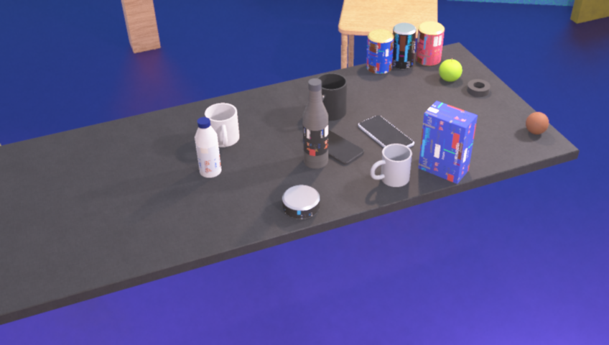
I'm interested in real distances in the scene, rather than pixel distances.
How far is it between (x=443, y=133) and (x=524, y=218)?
1.421m

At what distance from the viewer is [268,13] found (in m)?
4.321

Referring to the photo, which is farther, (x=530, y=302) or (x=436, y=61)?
(x=530, y=302)

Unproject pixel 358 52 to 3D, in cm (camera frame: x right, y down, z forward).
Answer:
(29.8, -66.0, 395.3)

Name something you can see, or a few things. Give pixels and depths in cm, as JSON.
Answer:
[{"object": "can", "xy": [429, 43], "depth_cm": 206.2}, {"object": "mug", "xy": [226, 126], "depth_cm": 179.9}]

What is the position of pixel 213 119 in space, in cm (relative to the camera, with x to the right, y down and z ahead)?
(-23.5, -13.7, 186.3)

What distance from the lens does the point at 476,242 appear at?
2.821 metres

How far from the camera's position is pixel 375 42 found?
201.8cm

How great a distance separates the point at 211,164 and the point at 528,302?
1.427 meters

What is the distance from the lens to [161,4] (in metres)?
4.436

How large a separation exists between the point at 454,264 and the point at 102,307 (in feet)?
4.310

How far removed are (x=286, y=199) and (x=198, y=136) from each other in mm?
257

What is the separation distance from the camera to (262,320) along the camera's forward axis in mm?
2547

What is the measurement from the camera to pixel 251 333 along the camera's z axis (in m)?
2.504

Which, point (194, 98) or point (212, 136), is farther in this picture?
point (194, 98)

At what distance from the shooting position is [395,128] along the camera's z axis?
6.131 feet

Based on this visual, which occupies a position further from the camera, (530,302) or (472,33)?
(472,33)

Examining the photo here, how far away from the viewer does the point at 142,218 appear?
1.639 m
